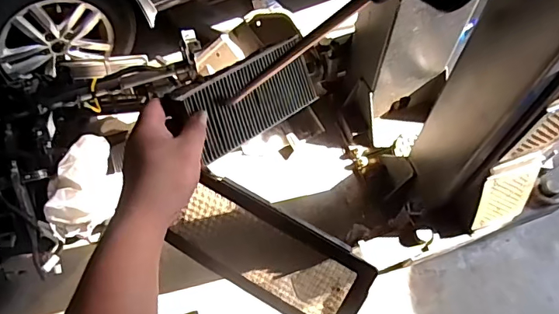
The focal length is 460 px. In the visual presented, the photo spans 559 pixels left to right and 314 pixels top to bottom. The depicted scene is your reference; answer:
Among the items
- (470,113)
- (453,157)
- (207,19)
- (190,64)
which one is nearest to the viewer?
(470,113)

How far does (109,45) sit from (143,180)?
144.5 centimetres

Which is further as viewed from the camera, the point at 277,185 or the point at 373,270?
the point at 277,185

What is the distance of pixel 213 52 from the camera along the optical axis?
1703 mm

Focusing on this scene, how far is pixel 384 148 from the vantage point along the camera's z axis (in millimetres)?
1661

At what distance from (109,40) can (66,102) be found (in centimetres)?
41.6

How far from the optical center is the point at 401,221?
57.08 inches

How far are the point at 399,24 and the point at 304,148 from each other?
55.8 centimetres

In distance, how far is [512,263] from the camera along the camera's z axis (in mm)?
1473

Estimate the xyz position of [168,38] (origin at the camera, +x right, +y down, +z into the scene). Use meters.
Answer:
(-0.448, -0.479, 1.857)

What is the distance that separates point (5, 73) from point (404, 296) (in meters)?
1.440

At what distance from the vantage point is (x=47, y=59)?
5.130 ft

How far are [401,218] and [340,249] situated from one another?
1105 mm

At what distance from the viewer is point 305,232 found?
0.414 metres

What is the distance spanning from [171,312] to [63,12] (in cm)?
102.5

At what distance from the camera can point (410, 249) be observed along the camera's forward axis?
4.393 ft

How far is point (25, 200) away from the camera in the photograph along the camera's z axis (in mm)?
1279

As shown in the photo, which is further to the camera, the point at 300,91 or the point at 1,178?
the point at 1,178

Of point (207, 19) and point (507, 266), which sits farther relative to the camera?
point (207, 19)

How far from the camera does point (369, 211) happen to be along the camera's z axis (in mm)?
1601

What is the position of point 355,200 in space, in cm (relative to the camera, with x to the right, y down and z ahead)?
(26.9, 15.2, 161.9)

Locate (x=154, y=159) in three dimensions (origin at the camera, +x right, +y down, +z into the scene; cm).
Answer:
(-11.2, 0.3, 40.9)

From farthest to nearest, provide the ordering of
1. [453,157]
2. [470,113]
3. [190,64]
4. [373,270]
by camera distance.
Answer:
[190,64] > [453,157] > [470,113] > [373,270]
